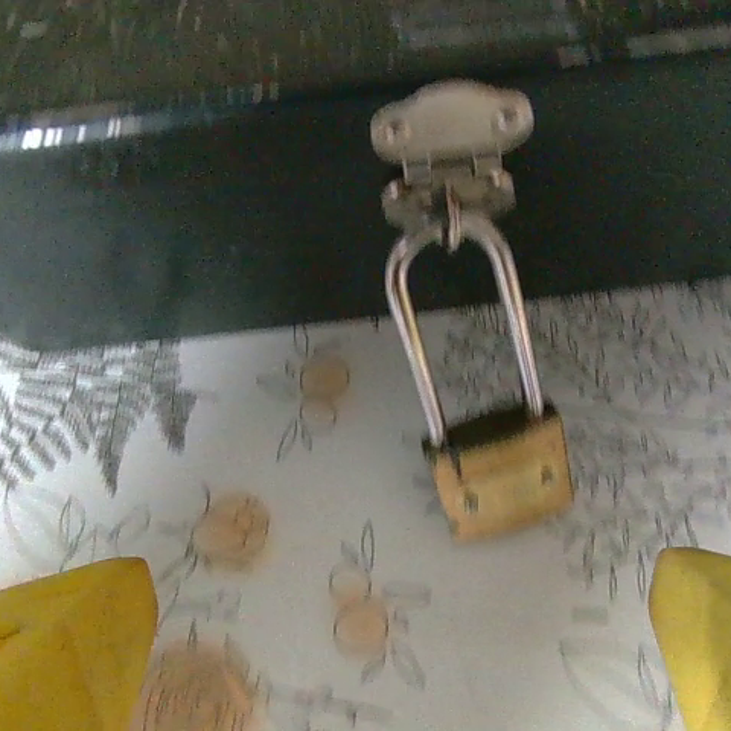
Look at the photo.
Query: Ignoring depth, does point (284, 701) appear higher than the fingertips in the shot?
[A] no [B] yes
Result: [A] no
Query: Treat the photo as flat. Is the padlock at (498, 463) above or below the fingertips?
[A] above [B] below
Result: [A] above
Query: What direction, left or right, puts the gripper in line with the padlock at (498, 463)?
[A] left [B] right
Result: [B] right
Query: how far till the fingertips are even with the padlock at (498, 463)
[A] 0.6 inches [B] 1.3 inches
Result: [B] 1.3 inches
